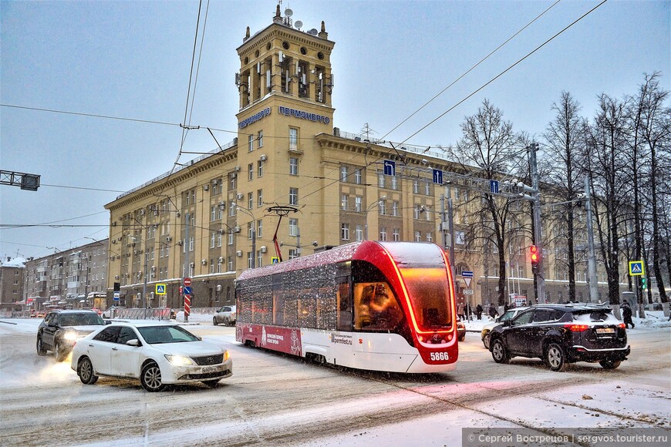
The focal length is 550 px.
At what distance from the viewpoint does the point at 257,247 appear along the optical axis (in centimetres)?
5084

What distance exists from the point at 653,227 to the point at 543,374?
26.6 m

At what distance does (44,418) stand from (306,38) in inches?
1897

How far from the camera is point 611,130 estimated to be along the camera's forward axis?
34.7 meters

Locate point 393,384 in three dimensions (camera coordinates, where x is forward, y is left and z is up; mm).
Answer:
(11625, -1239, -3437)

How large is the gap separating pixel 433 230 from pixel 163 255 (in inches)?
1330

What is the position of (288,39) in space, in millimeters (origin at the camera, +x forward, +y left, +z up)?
(50844, 4413, 17114)

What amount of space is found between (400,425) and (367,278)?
5287 mm

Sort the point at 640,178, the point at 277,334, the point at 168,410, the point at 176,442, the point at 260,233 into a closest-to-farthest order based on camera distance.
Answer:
the point at 176,442 < the point at 168,410 < the point at 277,334 < the point at 640,178 < the point at 260,233

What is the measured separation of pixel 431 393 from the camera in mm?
10352

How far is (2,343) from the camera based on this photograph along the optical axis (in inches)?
950

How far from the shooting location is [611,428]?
725 centimetres

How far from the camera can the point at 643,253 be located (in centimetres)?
4047

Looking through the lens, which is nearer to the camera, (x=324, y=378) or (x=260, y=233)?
(x=324, y=378)

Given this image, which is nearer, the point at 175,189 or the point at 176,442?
the point at 176,442

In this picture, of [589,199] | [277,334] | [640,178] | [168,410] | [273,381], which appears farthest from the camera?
[640,178]

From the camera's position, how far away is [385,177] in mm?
56031

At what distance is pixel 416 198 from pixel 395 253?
46.9m

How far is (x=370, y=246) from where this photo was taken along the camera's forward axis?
13.0 meters

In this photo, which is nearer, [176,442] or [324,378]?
[176,442]

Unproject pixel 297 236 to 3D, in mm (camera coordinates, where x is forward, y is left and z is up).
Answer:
(49531, 3460, -1153)

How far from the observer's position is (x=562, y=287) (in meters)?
74.5

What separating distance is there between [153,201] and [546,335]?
6705 cm
